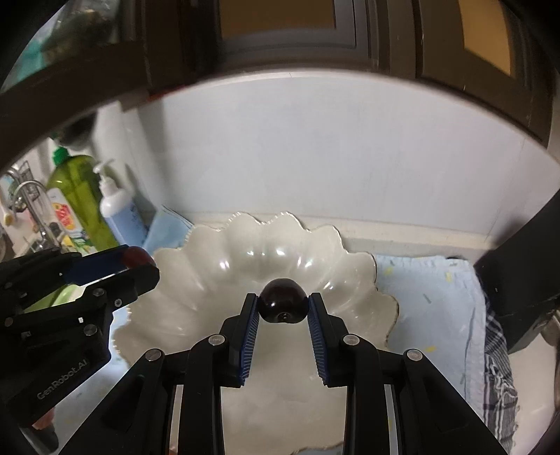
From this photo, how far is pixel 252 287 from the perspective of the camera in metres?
0.275

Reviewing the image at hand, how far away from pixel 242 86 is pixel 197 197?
0.178 metres

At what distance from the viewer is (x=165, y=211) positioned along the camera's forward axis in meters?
0.316

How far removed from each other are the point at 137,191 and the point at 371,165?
0.372 m

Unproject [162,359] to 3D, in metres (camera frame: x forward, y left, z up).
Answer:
(0.063, 0.046, -0.045)

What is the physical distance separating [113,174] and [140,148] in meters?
0.100

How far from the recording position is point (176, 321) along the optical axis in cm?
23.1

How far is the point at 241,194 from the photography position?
0.291m

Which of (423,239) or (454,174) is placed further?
(423,239)

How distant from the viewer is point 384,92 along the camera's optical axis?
167mm

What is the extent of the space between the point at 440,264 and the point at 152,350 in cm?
33.4

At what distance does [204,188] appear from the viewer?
29.2 centimetres

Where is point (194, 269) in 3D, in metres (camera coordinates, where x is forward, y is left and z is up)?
(0.272, 0.120, -0.039)

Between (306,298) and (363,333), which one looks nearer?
(306,298)

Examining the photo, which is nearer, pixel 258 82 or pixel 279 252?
pixel 258 82

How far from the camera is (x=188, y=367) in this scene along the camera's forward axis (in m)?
0.061

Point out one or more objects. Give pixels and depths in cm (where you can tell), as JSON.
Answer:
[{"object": "black block", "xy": [521, 280]}, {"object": "date", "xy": [138, 256], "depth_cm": 12.5}, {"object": "bowl", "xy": [217, 280], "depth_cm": 28.1}, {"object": "pale blue cloth", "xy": [430, 290], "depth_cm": 23.9}, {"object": "checked towel", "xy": [497, 357]}]

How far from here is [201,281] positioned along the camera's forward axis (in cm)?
27.4
